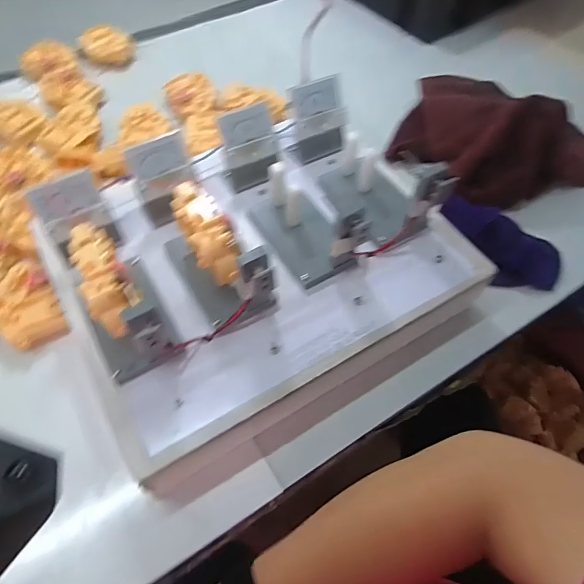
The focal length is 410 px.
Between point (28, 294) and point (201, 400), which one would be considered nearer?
point (201, 400)

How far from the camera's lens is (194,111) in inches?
24.88

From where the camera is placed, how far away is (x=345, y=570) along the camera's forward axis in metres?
0.238

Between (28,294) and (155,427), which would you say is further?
(28,294)

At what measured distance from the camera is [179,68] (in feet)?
2.535

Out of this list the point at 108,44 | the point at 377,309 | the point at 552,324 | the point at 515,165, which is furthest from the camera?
the point at 552,324

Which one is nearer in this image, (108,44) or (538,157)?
(538,157)

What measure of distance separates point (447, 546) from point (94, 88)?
744 millimetres

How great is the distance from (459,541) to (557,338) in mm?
1113

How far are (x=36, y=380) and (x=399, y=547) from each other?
1.221 feet

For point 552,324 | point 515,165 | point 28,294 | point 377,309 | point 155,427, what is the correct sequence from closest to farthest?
point 155,427 < point 377,309 < point 28,294 < point 515,165 < point 552,324

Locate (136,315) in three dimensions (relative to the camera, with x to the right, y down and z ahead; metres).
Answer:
(-0.114, 0.017, 0.299)

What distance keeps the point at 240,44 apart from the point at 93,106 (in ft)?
1.030

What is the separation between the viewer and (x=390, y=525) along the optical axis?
0.807 feet

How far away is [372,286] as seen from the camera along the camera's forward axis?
16.43 inches

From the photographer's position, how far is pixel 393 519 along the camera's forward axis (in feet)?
0.810

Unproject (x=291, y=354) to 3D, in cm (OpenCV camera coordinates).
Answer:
(-0.1, 5.8, 37.5)

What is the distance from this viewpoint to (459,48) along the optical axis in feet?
2.626

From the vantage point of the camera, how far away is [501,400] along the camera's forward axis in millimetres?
1035

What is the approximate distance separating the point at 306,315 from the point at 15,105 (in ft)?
1.852

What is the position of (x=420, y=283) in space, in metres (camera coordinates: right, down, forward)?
(0.128, -0.008, 0.423)

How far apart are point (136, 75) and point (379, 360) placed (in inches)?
26.08

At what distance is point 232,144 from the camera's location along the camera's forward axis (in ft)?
1.486
